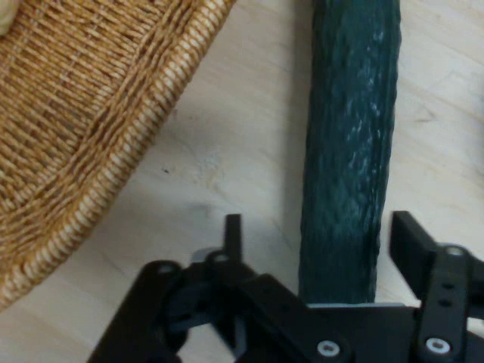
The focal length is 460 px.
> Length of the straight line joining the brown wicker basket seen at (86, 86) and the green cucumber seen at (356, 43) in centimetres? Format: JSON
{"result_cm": 13.0}
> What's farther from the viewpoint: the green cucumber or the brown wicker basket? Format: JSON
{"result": "brown wicker basket"}
